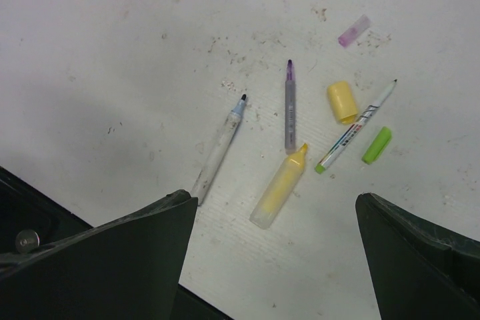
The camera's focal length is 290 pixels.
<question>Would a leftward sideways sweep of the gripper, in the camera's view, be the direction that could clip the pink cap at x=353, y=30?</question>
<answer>No</answer>
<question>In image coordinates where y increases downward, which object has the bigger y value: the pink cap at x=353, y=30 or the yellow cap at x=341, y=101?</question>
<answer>The yellow cap</answer>
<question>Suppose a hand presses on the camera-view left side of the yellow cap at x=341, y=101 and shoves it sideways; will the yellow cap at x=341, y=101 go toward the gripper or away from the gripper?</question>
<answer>Away from the gripper</answer>
